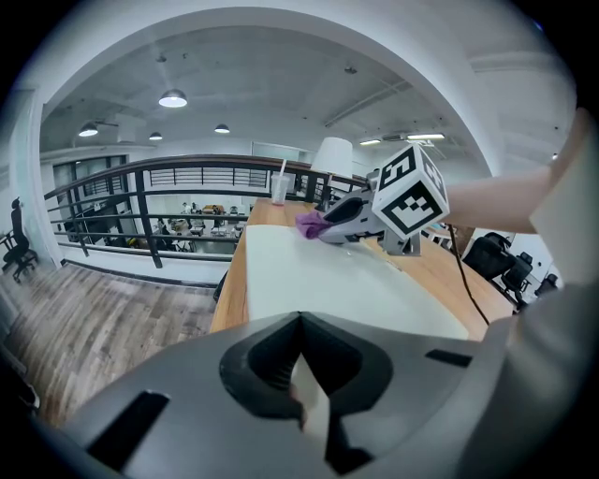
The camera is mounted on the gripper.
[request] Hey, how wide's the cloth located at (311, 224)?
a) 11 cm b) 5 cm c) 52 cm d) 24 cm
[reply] b) 5 cm
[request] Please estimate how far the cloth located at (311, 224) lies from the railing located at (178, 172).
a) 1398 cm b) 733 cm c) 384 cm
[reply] b) 733 cm
